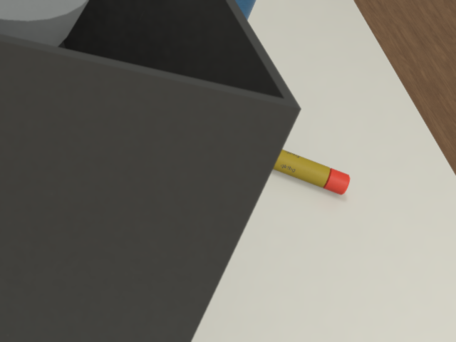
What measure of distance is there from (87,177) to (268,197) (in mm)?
220

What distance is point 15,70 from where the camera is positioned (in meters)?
0.357

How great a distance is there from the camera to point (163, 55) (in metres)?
0.507

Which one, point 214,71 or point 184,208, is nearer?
point 184,208

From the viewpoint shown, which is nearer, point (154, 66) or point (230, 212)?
point (230, 212)

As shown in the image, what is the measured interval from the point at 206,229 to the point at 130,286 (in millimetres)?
35

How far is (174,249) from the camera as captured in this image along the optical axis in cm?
41.3

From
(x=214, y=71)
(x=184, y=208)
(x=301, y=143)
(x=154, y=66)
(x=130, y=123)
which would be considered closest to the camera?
(x=130, y=123)

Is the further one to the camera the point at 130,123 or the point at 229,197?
the point at 229,197

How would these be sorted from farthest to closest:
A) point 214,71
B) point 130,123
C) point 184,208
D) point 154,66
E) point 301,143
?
point 301,143 → point 154,66 → point 214,71 → point 184,208 → point 130,123

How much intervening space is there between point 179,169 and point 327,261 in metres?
0.186

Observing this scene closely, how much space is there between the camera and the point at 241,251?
1.775ft

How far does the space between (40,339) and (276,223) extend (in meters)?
0.183

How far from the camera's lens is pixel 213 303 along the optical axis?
0.496 metres

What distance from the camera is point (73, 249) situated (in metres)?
0.402

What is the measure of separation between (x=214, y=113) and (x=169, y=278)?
69 millimetres

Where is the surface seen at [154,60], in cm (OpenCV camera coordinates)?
(-3.2, -4.8, 51.5)

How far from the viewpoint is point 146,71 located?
372mm

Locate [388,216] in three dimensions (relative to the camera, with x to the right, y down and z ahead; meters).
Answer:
(0.086, 0.025, 0.629)

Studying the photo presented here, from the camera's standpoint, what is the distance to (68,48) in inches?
25.22

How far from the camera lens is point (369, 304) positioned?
1.786ft

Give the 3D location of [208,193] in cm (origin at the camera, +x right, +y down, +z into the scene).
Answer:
(-0.7, 0.8, 40.3)

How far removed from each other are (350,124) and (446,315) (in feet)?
0.607
